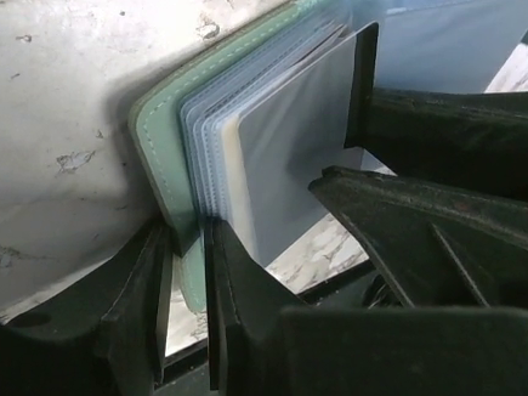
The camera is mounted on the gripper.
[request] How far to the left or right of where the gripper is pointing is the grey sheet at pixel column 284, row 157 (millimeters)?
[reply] It comes to 30 mm right.
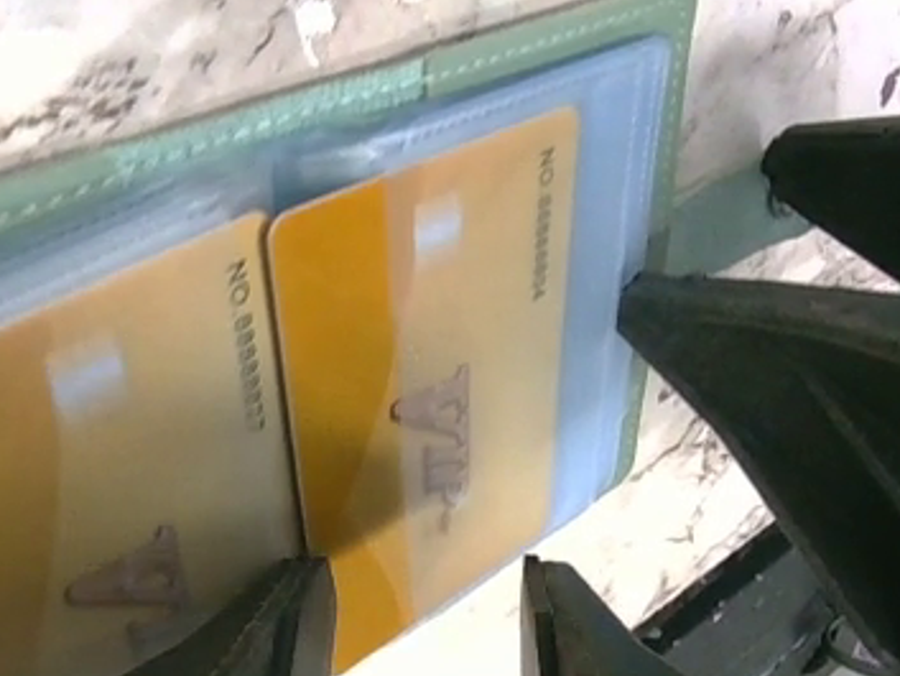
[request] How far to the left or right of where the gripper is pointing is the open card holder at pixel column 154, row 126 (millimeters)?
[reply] It comes to 29 mm left.
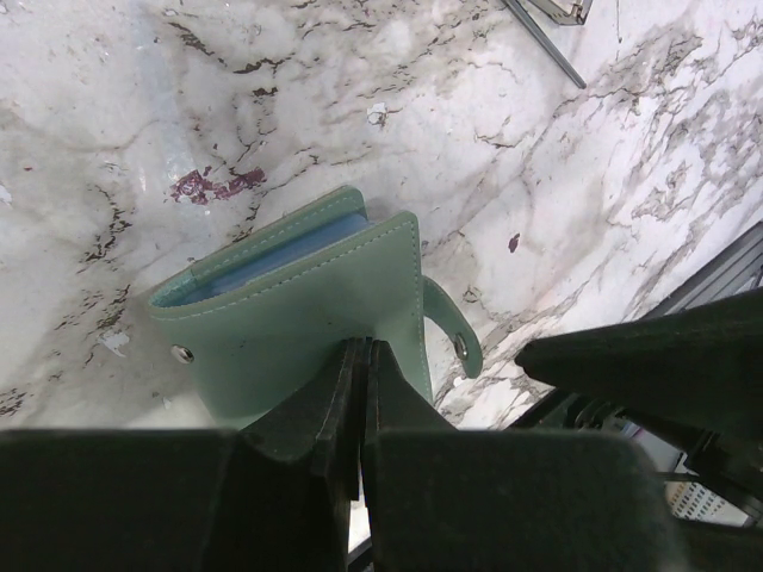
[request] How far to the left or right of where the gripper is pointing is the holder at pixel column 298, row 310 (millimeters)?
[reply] It comes to 17 mm left.
